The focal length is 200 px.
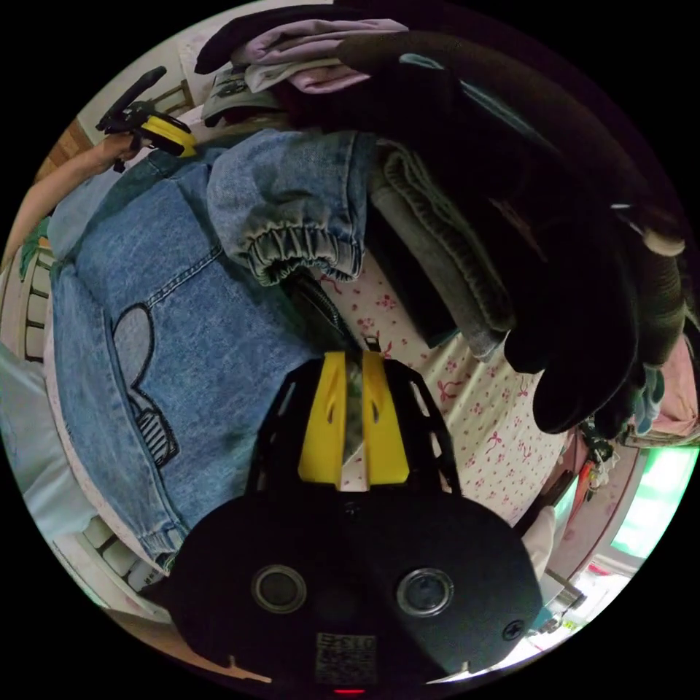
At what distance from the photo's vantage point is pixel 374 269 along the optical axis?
0.209 meters
